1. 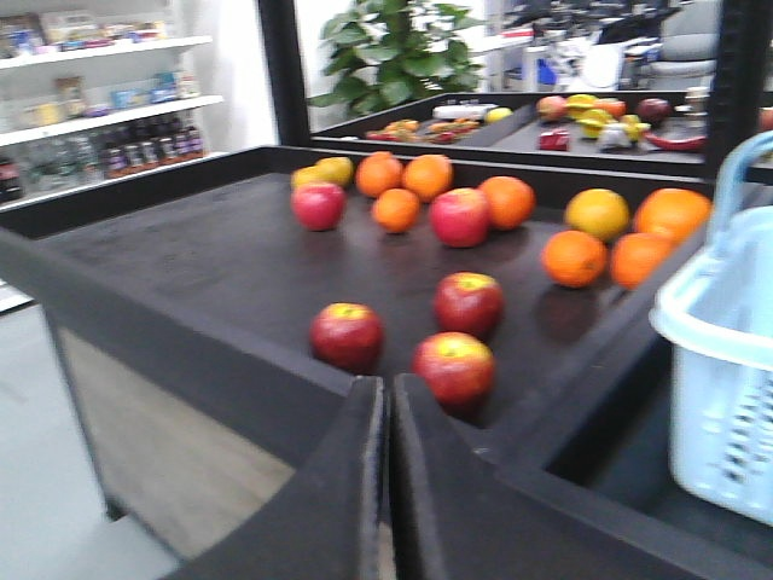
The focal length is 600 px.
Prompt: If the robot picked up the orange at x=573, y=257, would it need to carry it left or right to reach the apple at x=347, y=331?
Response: Left

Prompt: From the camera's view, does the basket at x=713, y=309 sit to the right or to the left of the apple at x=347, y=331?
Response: Right

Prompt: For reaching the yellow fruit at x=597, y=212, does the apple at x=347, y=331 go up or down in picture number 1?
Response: Up

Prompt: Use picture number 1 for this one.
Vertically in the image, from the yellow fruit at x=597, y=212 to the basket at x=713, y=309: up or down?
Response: Down

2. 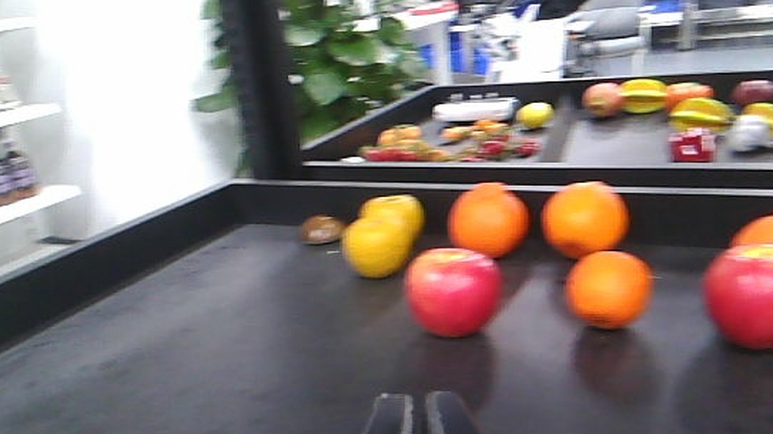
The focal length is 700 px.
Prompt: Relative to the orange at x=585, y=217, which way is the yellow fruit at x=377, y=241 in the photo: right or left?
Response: Left

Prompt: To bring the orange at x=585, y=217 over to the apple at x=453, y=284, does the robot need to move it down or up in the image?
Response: Down

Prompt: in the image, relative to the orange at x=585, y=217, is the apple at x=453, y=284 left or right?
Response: Left

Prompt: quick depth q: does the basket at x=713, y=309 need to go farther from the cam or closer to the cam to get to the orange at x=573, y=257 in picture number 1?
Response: Farther

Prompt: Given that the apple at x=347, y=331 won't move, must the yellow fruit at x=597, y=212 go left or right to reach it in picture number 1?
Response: Left

